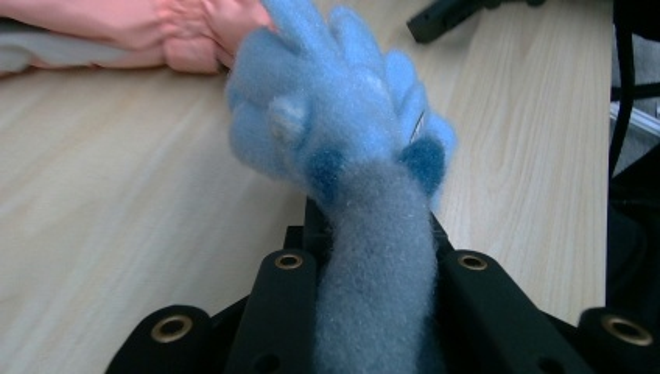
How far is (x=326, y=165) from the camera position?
8.4 centimetres

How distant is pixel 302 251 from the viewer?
0.079 meters

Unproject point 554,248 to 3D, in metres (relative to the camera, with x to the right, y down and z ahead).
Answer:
(0.117, 0.032, 0.175)

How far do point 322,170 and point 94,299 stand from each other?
110mm

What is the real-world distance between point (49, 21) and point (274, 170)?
114 mm

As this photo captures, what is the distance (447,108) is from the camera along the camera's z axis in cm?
19.9

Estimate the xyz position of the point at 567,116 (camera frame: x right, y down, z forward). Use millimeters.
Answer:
(153, -46, 216)

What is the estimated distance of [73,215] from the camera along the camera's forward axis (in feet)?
0.455

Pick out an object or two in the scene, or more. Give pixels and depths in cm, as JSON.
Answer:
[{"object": "blue glove", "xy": [351, 141], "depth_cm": 8.4}]

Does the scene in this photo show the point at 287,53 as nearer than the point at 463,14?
Yes

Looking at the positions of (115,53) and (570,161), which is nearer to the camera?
(115,53)

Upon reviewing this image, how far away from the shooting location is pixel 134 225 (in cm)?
14.2

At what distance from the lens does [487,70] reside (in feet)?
0.717

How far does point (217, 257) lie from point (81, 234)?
5.5cm

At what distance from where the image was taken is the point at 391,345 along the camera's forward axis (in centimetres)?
6.3

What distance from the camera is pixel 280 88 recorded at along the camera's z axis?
0.093m

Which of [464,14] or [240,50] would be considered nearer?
[240,50]

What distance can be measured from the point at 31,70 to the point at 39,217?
0.249 feet
